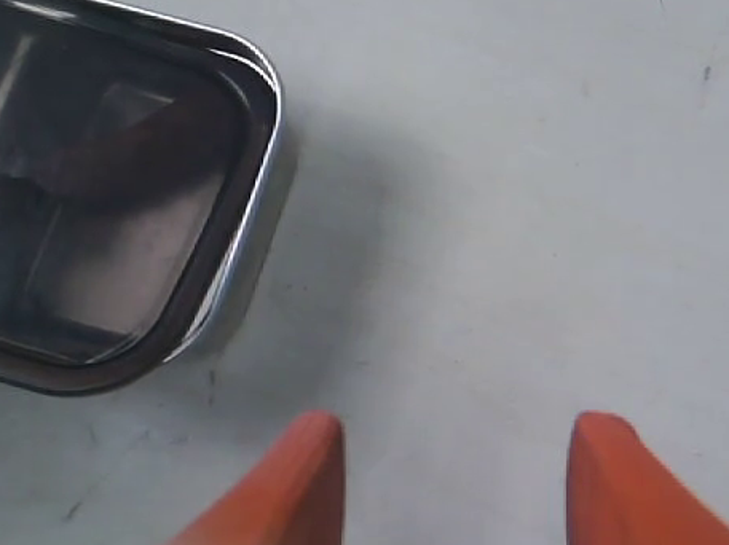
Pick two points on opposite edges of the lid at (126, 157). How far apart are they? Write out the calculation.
Real size ~ 15.4 cm
Edges: (126, 7), (126, 384)
Apparent size = 384 - 7 = 377 px
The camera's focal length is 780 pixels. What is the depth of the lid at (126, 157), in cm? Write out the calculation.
Distance = focal length * real size / apparent size = 780 * 15.4 / 377 = 31.9 cm
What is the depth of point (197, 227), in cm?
35.9
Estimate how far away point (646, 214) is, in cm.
35.4
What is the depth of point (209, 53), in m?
0.327
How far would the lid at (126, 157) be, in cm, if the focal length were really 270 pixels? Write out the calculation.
Distance = focal length * real size / apparent size = 270 * 15.4 / 377 = 11.0 cm
